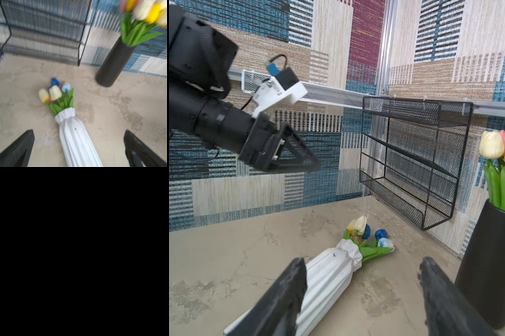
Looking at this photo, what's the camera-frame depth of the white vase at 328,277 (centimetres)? Roughly 34 centimetres
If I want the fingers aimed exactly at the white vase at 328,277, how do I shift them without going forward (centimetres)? 6 centimetres left, then 24 centimetres down
